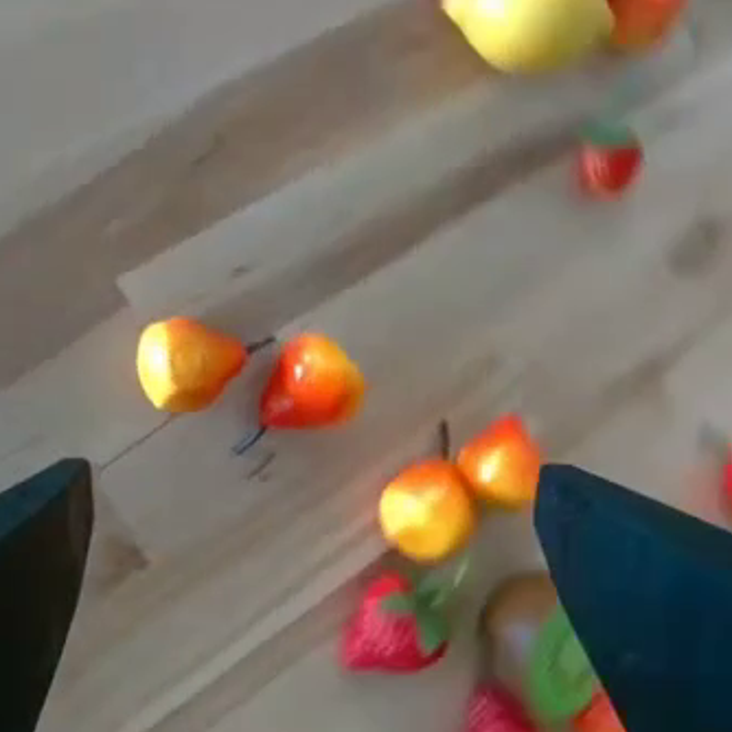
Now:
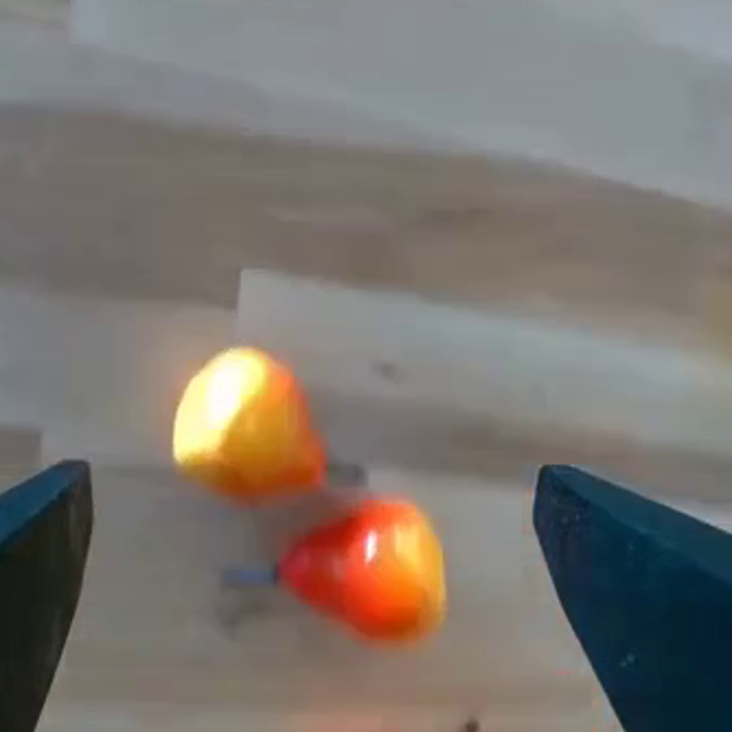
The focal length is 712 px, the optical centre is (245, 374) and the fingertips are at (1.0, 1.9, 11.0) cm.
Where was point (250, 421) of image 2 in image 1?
[180, 361]
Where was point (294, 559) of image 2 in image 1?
[266, 411]
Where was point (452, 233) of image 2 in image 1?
[217, 162]
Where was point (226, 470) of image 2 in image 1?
[191, 393]
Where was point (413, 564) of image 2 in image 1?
[325, 366]
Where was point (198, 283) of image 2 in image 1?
[95, 306]
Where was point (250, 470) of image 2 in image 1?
[205, 383]
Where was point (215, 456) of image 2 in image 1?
[178, 391]
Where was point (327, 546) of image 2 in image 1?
[277, 391]
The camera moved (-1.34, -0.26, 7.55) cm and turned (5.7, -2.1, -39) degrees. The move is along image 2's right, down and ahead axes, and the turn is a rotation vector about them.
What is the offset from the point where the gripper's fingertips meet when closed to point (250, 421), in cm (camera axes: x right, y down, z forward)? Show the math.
Same point in image 1: (180, 361)
Lens distortion: small
With the camera's turn undone = (180, 361) rotated by (-5.7, 2.1, 39) degrees = (204, 397)
Disparity in x = 204 - 250 = -46 px
Pixels from centre = 204 - 245 = -41 px
Depth = (focal length * move right - pixels from centre * move ahead) / disparity = (712 * (-1.34) - (-41) * 7.55) / (-46) = (-954.08 - (-309.55)) / (-46) = -644.53 / (-46) = 14.0 cm
Right of the camera = (x - centre x) * depth / focal length = (250 - 245) * 14.0 / 712 = 0.1 cm
Down from the camera = (y - centre y) * depth / focal length = (421 - 374) * 14.0 / 712 = 0.9 cm
Offset = (right, down, depth) - fingertips = (0.1, 0.9, 14.0) - (1.0, 1.9, 11.0) = (-0.9, -1.0, 3.0) cm
Is that point where the fingertips would close? no
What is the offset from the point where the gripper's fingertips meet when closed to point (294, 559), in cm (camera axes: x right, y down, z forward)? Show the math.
Same point in image 1: (266, 411)
Lens distortion: small
With the camera's turn undone = (266, 411) rotated by (-5.7, 2.1, 39) degrees = (239, 491)
Disparity in y = 491 - 559 = -68 px
Pixels from centre = 491 - 374 = 117 px
Depth = (focal length * move down - pixels from centre * move ahead) / disparity = (712 * (-0.26) - 117 * 7.55) / (-68) = (-185.12 - 883.35) / (-68) = -1068.47 / (-68) = 15.7 cm
Right of the camera = (x - centre x) * depth / focal length = (294 - 245) * 15.7 / 712 = 1.1 cm
Down from the camera = (y - centre y) * depth / focal length = (559 - 374) * 15.7 / 712 = 4.1 cm
Offset = (right, down, depth) - fingertips = (1.1, 4.1, 15.7) - (1.0, 1.9, 11.0) = (0.1, 2.2, 4.7) cm
Is that point where the fingertips would close? no
